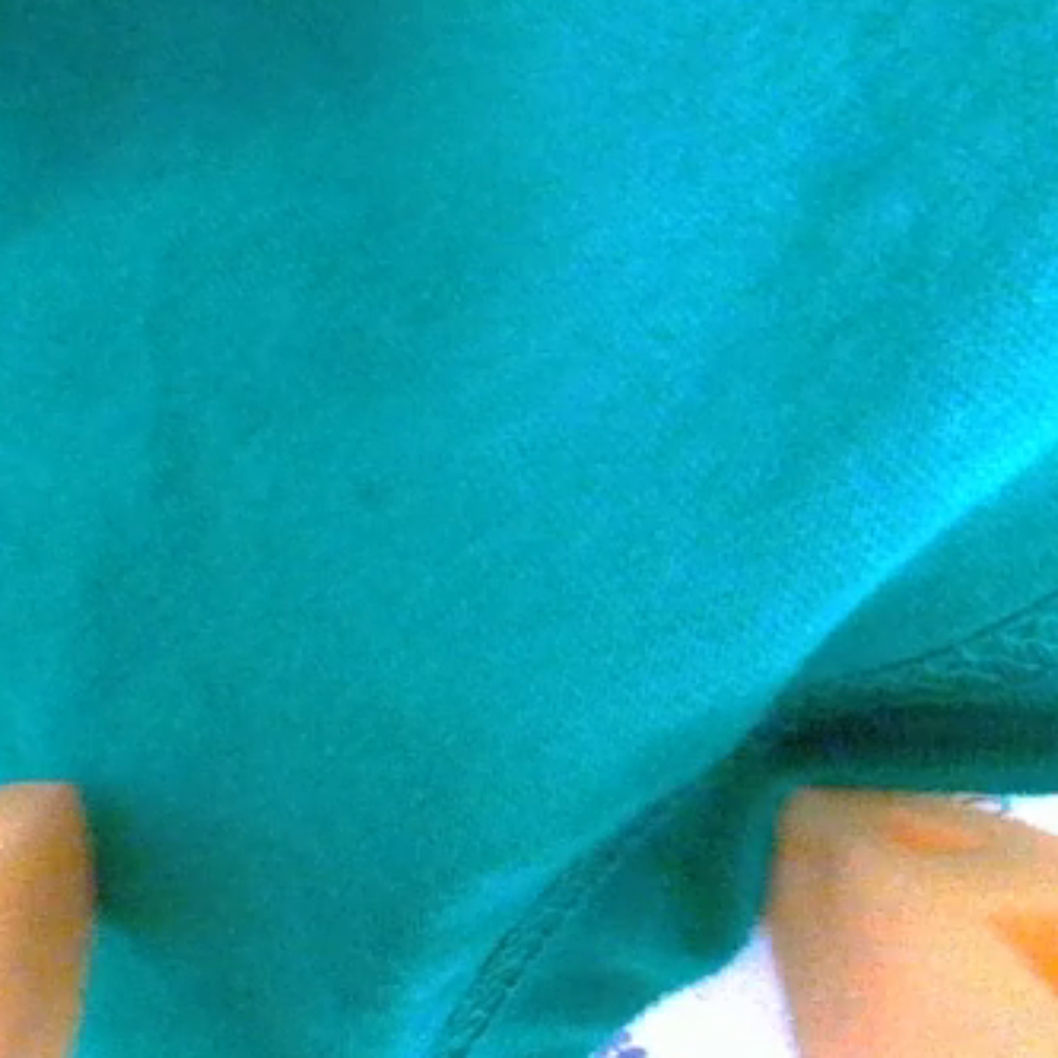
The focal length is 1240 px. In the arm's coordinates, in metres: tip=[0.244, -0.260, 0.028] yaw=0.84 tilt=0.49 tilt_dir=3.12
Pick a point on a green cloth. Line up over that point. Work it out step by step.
Green cloth: pixel (443, 258)
Spot straight below the gripper: (425, 833)
Error right in the image: about 0.003 m
Error up in the image: about 0.043 m
Image right, in the arm's axes = (cos(yaw), sin(yaw)) = (cos(0.84), sin(0.84)) = (0.667, 0.745)
Image up, in the arm's axes = (-sin(yaw), cos(yaw)) = (-0.745, 0.667)
Move = error right * image right + error up * image up = 0.003 * (0.667, 0.745) + 0.043 * (-0.745, 0.667) = (-0.030, 0.031) m
Goal = tip + move = (0.244, -0.260) + (-0.030, 0.031) = (0.214, -0.229) m
Distance to move = sqrt((-0.030)^2 + 0.031^2) = 0.043 m
Lined up before the move (within 0.02 m)? 0.043 >= 0.02, so no
